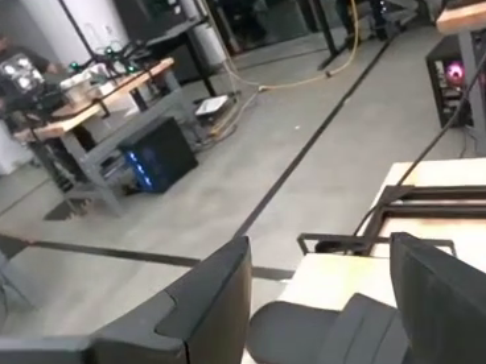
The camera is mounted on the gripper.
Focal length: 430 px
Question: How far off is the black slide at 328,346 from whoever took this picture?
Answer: 0.380 m

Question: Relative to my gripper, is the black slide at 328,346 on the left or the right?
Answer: Right

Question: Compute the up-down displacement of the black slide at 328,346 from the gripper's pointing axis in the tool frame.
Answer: Down 0.215 m

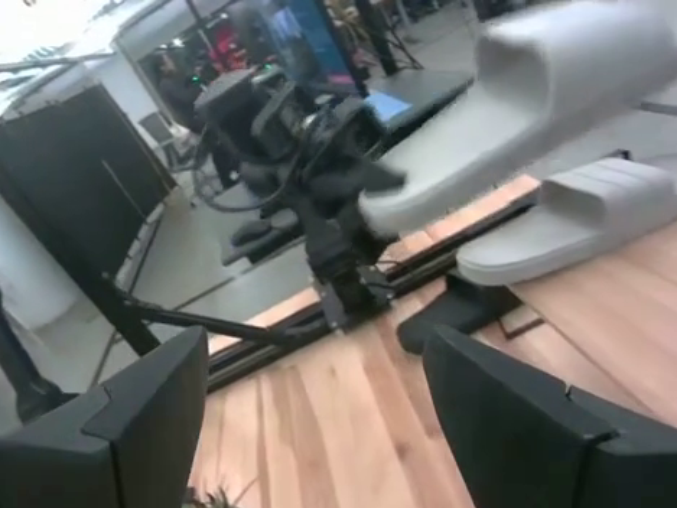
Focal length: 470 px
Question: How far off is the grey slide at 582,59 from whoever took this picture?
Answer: 0.285 m

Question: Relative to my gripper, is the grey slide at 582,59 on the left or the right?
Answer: Right

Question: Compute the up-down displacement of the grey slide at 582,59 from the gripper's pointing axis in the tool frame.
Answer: Up 0.072 m

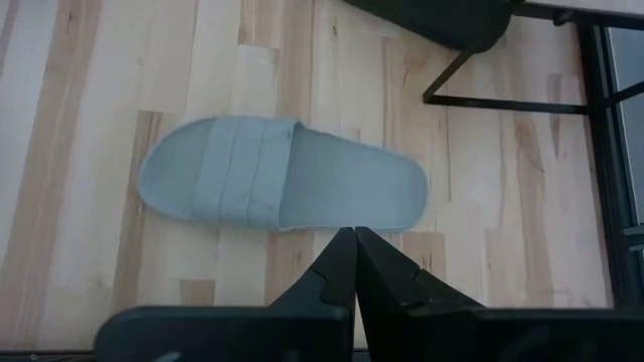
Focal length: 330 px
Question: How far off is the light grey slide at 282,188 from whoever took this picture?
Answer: 0.251 m

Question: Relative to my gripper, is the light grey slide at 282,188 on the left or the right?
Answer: Left

